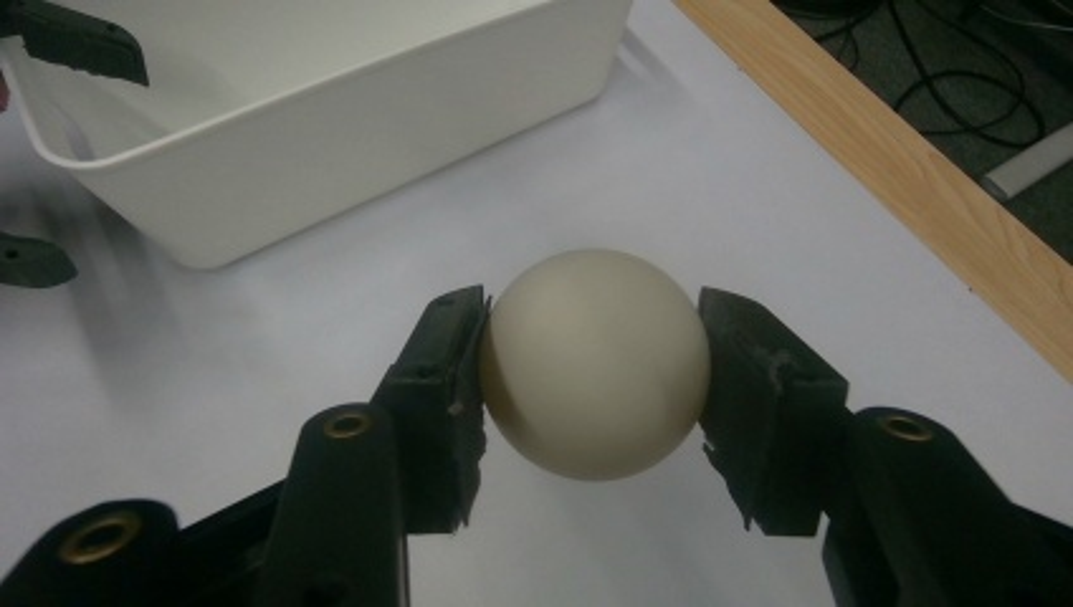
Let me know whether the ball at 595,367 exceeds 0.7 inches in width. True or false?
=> True.
